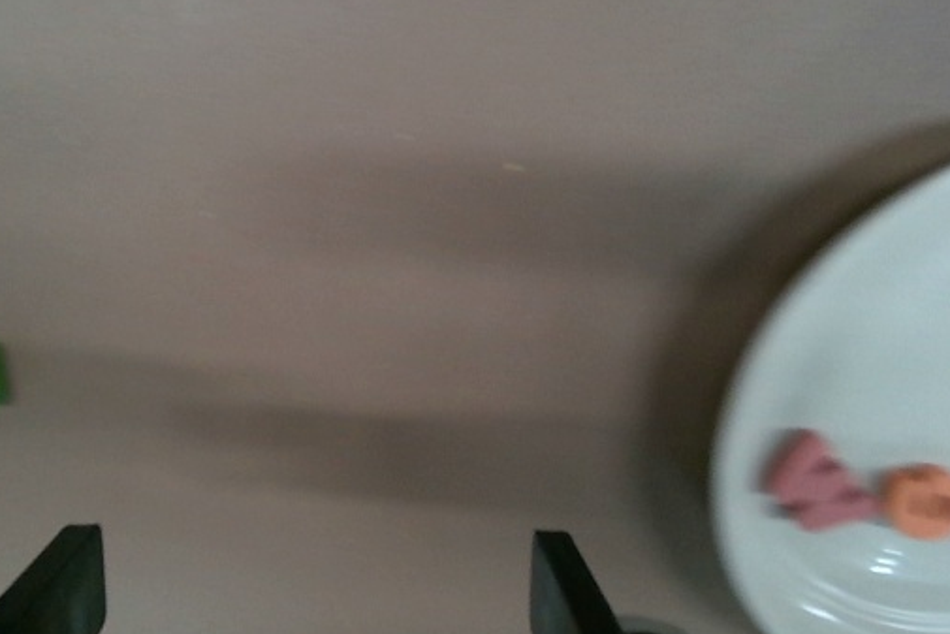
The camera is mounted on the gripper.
In the tool frame, what's the up-or-down component of the offset to the plate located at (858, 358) from the tool axis?

2.8 cm up

I need to center on the plate. Shift left or right?

right

Distance from the jaw tips to the plate along the approach axis?

6.4 cm

